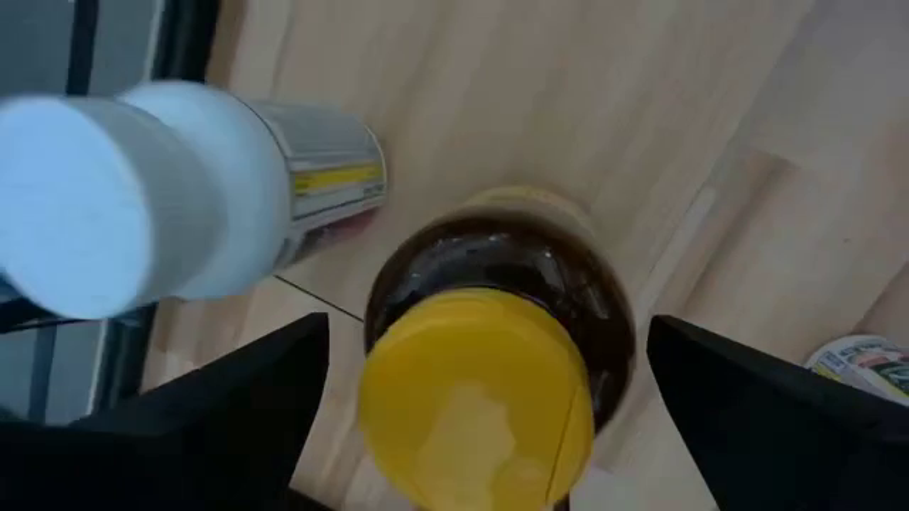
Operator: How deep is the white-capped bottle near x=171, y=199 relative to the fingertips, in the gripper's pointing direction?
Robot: 0.8 cm
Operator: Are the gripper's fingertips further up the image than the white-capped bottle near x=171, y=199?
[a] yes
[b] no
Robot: [b] no
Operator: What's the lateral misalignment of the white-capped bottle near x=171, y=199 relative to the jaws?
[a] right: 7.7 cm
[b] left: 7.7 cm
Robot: [b] left: 7.7 cm
